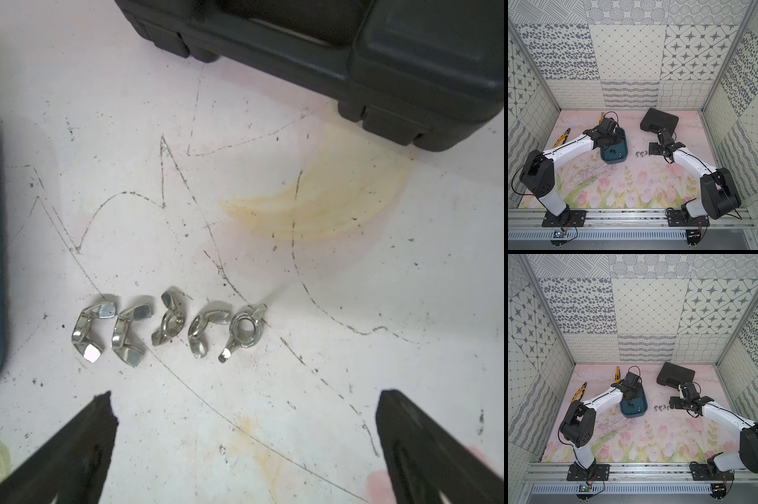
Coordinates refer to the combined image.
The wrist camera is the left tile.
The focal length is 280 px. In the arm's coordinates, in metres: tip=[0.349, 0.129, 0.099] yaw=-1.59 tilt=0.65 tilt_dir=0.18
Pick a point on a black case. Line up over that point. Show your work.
Black case: pixel (413, 52)
Going straight down, the gripper lands at: (266, 357)
Error right in the picture ≈ 0.069 m
Error up in the picture ≈ 0.130 m
Picture right, in the arm's axes = (cos(yaw), sin(yaw)) = (cos(-1.59), sin(-1.59)) = (-0.019, -1.000)
Picture up, in the arm's axes = (-sin(yaw), cos(yaw)) = (1.000, -0.019)
Move = error right × picture right + error up × picture up = 0.069 × (-0.019, -1.000) + 0.130 × (1.000, -0.019) = (0.129, -0.071) m
New position = tip + move = (0.349, 0.129) + (0.129, -0.071) = (0.478, 0.058) m
Length of the move = √(0.129² + (-0.071)²) = 0.147 m
Already lined up (within 0.02 m)? 0.147 ≥ 0.02, so no
